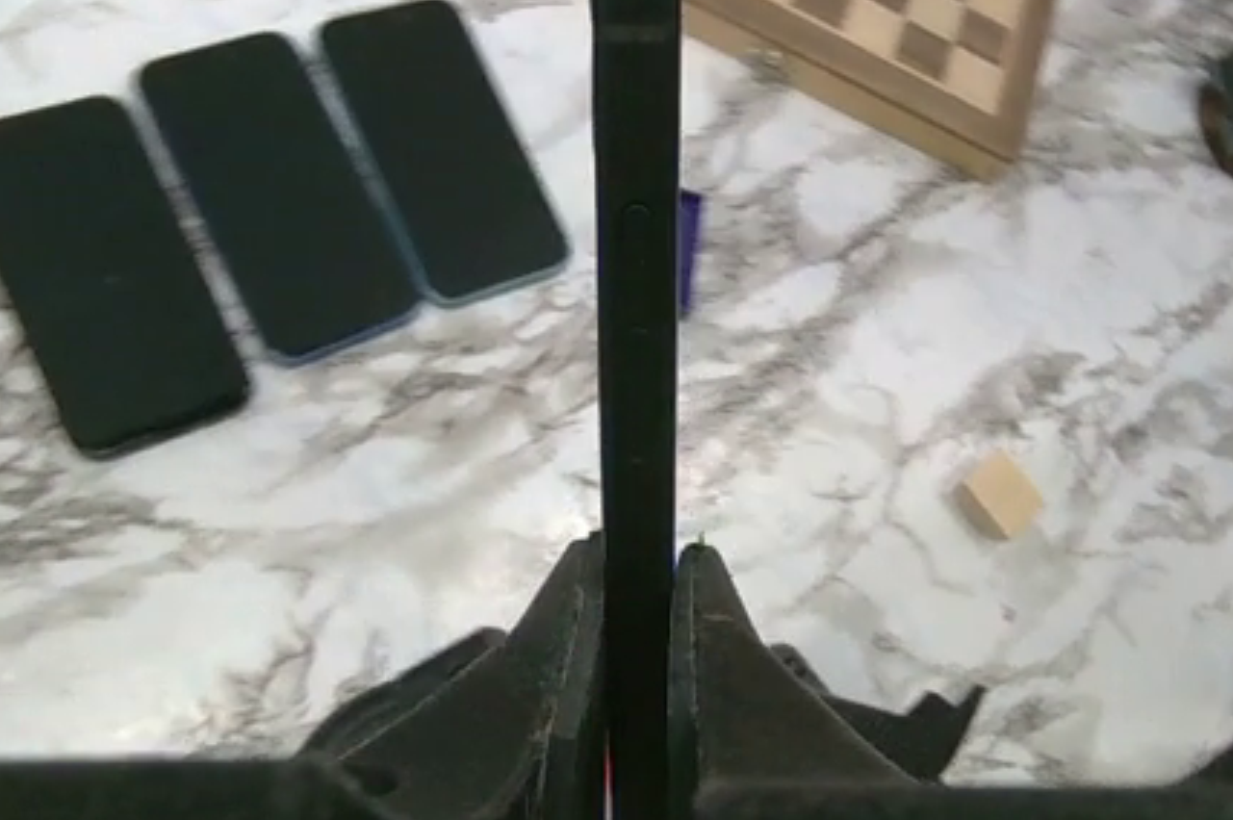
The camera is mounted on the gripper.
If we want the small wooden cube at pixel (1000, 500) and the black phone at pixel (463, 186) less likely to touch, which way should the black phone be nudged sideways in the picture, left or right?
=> left
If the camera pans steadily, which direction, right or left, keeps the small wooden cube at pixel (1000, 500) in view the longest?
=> right
